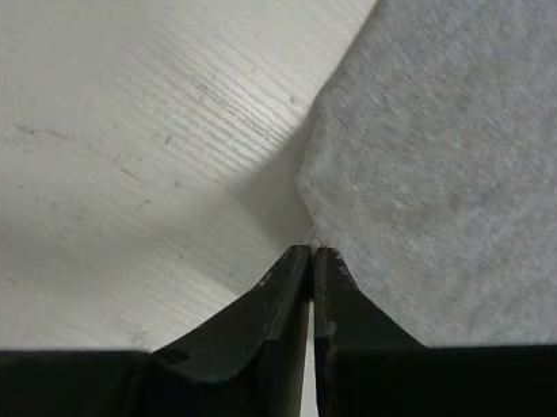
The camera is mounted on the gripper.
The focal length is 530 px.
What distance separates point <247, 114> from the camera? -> Depth: 7.1 inches.
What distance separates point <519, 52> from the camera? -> Depth: 9.1 inches.
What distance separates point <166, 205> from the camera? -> Depth: 6.9 inches.
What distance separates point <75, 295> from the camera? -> Depth: 6.6 inches.
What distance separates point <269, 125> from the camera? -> Depth: 7.3 inches.
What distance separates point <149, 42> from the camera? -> Depth: 6.5 inches.
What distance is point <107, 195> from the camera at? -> Roughly 6.6 inches from the viewpoint.
